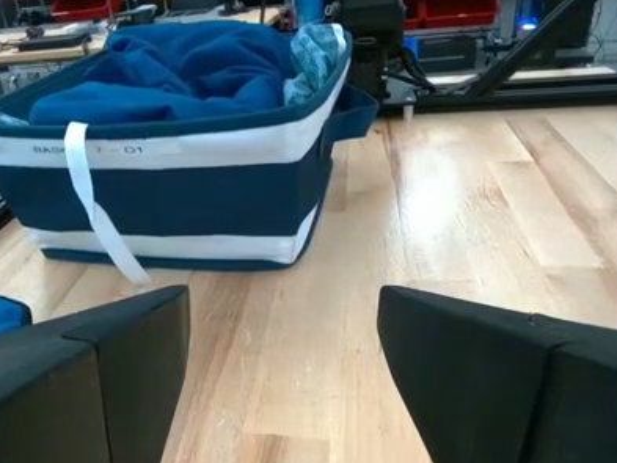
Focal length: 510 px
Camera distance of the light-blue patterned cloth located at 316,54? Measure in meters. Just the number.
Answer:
0.417
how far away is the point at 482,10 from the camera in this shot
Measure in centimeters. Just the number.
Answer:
325.0
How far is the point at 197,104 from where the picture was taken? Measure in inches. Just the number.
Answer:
13.9
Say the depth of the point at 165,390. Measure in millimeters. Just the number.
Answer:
75
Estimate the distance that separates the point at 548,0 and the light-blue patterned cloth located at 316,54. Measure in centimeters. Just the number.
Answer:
333.1
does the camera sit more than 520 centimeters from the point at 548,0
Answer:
No.
